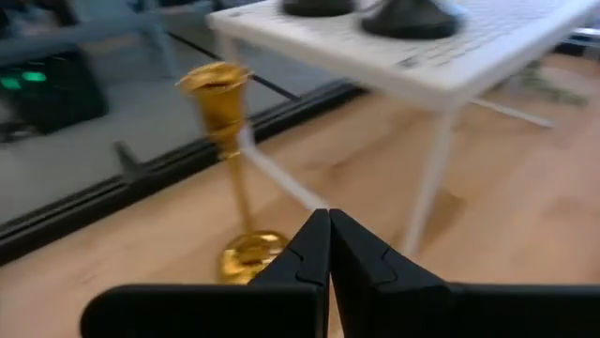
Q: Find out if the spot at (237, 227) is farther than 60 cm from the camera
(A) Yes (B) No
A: (B) No
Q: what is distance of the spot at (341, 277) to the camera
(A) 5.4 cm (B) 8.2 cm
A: (B) 8.2 cm
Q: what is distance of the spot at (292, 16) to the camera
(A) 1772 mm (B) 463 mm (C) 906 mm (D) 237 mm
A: (D) 237 mm
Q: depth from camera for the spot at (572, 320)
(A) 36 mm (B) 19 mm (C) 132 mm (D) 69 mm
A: (A) 36 mm
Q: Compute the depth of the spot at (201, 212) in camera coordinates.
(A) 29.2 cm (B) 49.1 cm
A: (A) 29.2 cm
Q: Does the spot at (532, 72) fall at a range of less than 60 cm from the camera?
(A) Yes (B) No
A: (A) Yes
